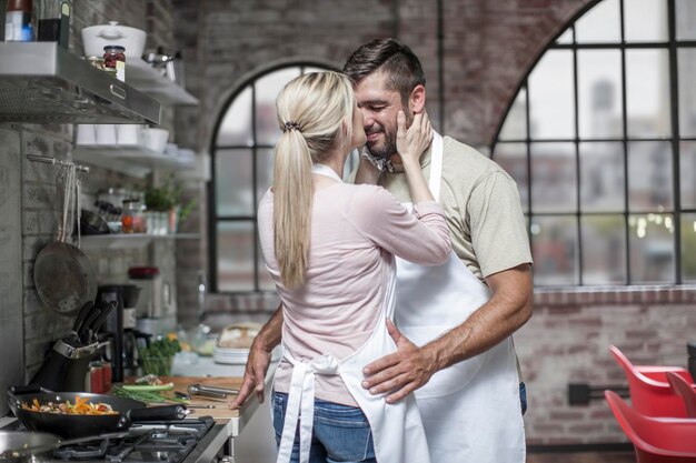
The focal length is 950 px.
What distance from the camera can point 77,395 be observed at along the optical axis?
273 centimetres

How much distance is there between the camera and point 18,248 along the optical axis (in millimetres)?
3006

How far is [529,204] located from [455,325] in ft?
13.3

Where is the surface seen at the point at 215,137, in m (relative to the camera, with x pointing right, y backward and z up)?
(-0.89, -6.30, 0.63)

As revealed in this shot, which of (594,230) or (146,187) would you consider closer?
(146,187)

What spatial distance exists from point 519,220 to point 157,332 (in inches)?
101

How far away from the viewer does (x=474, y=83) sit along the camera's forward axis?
6.09 metres

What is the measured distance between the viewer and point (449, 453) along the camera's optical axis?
96.3 inches

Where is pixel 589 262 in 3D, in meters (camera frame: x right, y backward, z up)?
(1.64, -6.40, -0.21)

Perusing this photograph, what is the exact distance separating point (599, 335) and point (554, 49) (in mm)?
1919

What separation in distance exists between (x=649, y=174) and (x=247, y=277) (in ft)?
9.19

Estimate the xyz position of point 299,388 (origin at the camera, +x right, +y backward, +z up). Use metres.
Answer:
(-0.11, -2.09, -0.35)

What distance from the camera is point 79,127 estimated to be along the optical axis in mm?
3660

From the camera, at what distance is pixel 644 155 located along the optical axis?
20.9ft

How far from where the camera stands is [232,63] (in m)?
6.16

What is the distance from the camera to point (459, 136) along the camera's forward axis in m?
6.01

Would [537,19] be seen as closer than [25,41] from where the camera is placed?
No

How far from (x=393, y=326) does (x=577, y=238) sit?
4525mm

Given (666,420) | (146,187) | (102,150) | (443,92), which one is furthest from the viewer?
(443,92)

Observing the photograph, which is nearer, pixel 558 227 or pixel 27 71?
pixel 27 71

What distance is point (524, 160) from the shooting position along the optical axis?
6.38m

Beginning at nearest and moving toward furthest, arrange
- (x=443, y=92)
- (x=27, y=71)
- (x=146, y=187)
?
(x=27, y=71)
(x=146, y=187)
(x=443, y=92)

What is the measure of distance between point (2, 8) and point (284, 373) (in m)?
1.28
